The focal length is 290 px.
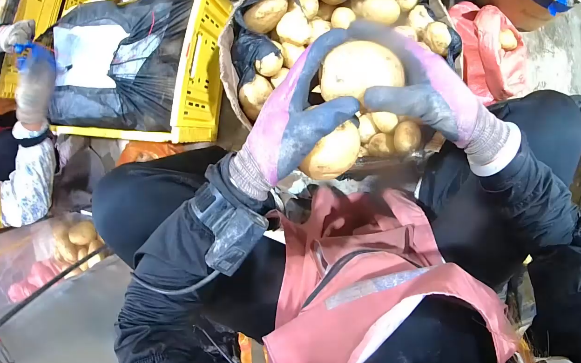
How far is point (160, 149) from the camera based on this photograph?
705mm

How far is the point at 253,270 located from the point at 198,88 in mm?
482

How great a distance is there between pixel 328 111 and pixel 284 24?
360 millimetres

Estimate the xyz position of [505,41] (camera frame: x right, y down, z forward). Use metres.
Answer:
(0.567, -0.381, 0.536)

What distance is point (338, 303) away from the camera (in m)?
0.294

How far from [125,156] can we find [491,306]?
869mm

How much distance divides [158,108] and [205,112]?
138 millimetres

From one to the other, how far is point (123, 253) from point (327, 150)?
0.955ft

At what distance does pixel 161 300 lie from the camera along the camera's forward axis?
272mm

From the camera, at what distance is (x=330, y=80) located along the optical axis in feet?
0.841

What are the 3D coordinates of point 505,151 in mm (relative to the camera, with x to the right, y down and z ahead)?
(214, -30, 225)

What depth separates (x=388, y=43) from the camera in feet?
0.812

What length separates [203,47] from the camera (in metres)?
0.628

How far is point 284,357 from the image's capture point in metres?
0.245

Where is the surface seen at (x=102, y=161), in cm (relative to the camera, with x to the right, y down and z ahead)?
(-67.6, -6.4, 85.7)

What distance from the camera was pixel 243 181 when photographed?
280 millimetres

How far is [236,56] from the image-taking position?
21.34 inches
